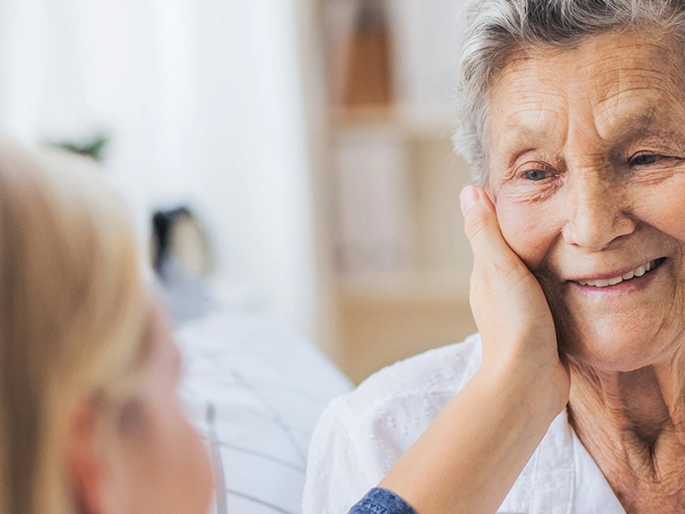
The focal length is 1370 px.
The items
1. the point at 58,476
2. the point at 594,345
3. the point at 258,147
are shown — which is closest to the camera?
the point at 58,476

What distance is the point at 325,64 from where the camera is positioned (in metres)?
4.10

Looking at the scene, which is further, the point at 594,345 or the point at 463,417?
the point at 594,345

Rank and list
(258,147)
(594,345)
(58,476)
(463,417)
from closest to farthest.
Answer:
(58,476) → (463,417) → (594,345) → (258,147)

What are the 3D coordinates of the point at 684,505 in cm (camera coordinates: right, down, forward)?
(30, 22, 118)

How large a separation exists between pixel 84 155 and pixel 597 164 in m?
1.54

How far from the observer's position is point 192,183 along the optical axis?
378 cm

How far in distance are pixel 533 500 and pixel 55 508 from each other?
0.66 meters

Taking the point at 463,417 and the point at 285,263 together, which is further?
the point at 285,263

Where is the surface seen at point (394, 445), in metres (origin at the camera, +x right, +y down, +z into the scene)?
(0.05, 0.16, 1.18)

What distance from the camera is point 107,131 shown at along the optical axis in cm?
314

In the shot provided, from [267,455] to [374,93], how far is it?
274 centimetres

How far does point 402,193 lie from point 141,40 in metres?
0.96

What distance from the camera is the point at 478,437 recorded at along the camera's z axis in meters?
0.96

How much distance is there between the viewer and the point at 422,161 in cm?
437

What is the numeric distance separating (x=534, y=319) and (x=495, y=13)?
271mm

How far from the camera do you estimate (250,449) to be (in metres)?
1.41

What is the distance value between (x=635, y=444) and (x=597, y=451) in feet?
0.12

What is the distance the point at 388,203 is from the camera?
4.09 m

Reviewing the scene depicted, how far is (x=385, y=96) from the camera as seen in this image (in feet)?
13.4

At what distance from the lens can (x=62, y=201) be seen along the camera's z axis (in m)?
0.59

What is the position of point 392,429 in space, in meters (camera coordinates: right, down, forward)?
(0.04, 0.15, 1.19)

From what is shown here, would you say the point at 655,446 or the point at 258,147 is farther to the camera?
the point at 258,147
